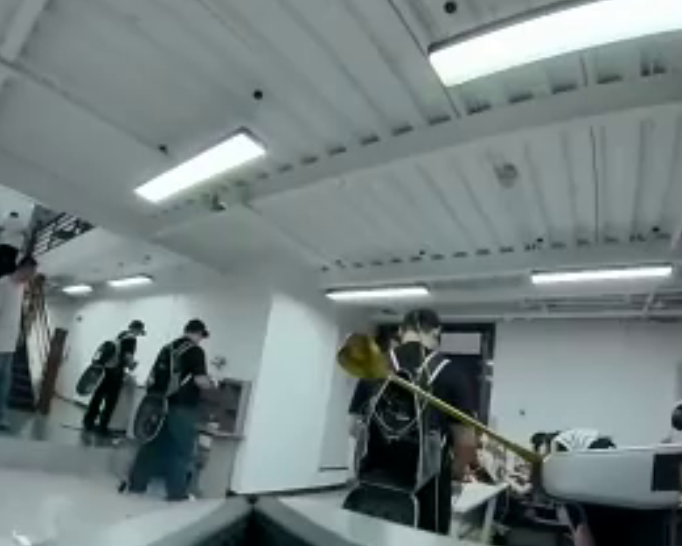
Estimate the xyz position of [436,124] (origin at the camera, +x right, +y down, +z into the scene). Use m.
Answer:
(0.603, -0.905, 2.422)

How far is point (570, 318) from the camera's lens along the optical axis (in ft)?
16.955

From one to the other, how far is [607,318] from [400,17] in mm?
4818

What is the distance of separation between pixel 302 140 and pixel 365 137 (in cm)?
43.4

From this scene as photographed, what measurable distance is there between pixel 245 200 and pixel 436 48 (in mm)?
2081

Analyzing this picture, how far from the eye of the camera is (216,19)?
1.781 m

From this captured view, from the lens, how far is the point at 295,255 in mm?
4754

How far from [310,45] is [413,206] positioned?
5.897 ft

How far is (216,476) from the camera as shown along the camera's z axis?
3.831m

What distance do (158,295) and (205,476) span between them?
2.757 meters

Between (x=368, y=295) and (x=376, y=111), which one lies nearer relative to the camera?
(x=376, y=111)

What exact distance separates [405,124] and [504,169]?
0.823 meters

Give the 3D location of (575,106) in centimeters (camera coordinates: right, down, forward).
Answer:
(125.5, -87.3, 196.9)

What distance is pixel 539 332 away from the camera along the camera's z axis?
17.455ft

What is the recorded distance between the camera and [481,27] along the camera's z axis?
1.427 m

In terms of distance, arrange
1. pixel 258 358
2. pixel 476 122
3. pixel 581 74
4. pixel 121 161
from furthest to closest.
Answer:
pixel 258 358 → pixel 121 161 → pixel 476 122 → pixel 581 74

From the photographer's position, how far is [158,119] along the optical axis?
2.539m

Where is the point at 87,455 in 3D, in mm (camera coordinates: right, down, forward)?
(-2551, 1895, 3245)

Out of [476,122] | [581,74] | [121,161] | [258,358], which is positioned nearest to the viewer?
[581,74]

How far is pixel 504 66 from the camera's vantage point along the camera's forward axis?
5.025 ft

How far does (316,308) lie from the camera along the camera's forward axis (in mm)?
5193

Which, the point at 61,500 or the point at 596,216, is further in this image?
the point at 596,216

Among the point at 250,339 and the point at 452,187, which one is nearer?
the point at 452,187
